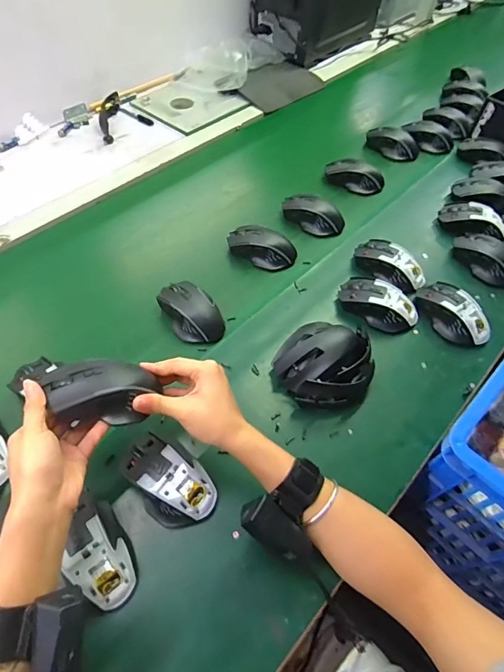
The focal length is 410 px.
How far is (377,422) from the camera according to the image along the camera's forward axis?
53.1 cm

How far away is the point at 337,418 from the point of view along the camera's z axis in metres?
0.525

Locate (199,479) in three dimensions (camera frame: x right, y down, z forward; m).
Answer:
(-0.058, 0.158, 0.444)

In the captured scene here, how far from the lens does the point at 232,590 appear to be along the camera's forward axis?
408 millimetres

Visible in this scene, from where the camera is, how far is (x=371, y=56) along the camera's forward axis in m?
1.217

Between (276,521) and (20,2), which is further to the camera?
(20,2)

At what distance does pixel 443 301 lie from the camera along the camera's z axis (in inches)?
24.29

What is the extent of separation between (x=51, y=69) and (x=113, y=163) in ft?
0.821

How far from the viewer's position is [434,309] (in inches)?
24.43

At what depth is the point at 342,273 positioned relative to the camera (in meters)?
0.689

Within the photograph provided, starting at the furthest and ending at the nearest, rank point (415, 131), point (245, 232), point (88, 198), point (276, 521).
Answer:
point (415, 131) > point (88, 198) > point (245, 232) > point (276, 521)

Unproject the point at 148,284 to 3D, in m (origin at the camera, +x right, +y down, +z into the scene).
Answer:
(-0.176, -0.087, 0.690)

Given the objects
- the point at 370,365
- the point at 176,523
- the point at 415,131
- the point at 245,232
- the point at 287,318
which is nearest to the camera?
the point at 176,523

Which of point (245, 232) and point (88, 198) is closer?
point (245, 232)

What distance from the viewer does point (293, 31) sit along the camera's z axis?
1.062 metres

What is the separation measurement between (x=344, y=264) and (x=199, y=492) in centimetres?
43.6

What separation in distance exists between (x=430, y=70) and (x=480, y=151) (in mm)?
896

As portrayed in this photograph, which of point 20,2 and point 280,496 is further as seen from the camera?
point 20,2

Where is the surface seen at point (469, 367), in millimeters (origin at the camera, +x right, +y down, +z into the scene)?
(299, 45, 586)

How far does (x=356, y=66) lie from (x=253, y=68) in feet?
1.059

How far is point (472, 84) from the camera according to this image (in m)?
1.096

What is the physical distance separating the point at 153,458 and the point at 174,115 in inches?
32.33

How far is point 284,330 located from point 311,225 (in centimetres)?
23.7
